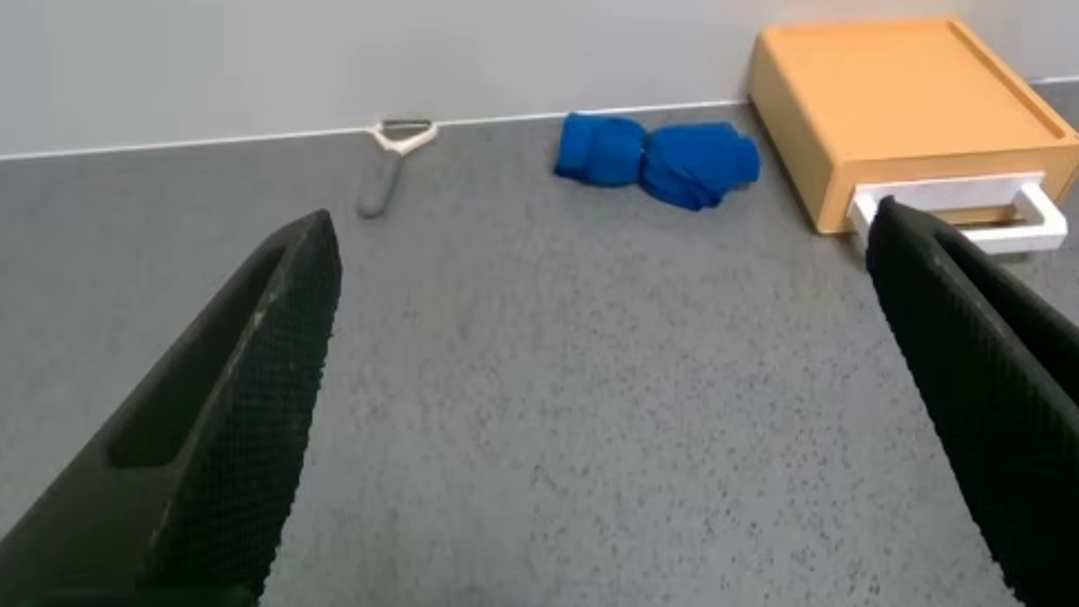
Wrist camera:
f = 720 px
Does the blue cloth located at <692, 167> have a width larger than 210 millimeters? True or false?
False
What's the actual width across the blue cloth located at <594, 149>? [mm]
68 millimeters
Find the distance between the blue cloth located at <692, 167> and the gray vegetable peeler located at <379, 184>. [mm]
275 millimeters
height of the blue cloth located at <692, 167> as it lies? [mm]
50 millimeters
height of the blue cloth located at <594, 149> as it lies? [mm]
50 millimeters
